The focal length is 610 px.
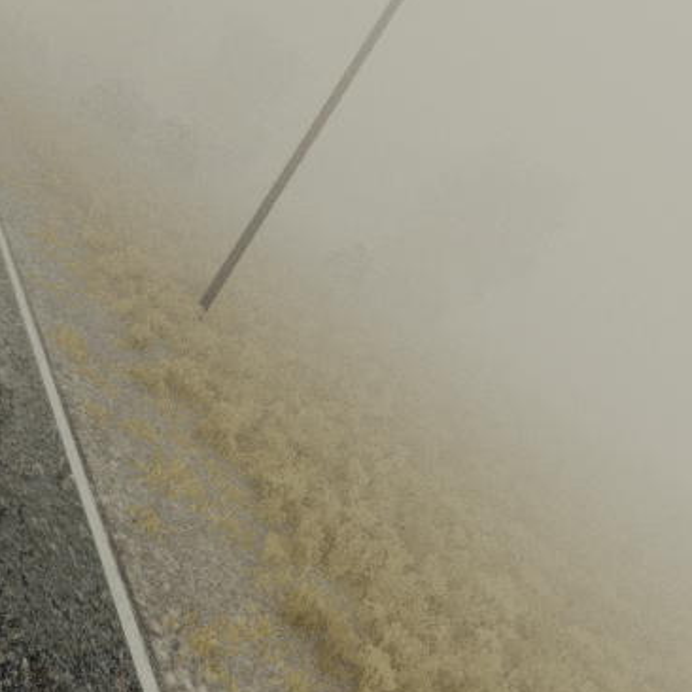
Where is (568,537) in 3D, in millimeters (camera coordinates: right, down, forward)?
(5257, 4571, 16074)

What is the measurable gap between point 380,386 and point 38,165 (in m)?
13.4

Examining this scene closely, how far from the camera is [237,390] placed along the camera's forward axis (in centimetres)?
1156

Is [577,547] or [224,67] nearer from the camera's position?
[577,547]

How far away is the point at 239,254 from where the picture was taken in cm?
1397

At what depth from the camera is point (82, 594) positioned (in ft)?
17.6

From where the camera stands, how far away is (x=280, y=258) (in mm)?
31090

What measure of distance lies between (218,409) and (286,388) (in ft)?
11.0

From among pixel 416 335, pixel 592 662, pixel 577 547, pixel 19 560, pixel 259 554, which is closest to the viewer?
pixel 19 560

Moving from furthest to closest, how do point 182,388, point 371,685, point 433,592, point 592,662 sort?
point 592,662 > point 182,388 > point 433,592 > point 371,685

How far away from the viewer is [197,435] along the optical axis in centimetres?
965

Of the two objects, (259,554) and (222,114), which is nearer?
(259,554)

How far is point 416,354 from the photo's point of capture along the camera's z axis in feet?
92.4

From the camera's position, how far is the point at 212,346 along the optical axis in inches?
525

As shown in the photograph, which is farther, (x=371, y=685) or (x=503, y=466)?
(x=503, y=466)

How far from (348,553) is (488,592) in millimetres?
2956

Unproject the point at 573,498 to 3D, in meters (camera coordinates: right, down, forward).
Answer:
(7.20, 4.81, 21.33)

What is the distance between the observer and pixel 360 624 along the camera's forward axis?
824 centimetres

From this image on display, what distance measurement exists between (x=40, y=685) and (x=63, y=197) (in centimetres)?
1577

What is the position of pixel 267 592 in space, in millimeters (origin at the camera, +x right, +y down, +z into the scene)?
(-988, 2909, 7447)

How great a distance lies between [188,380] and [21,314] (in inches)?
116

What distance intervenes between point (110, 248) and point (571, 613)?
507 inches
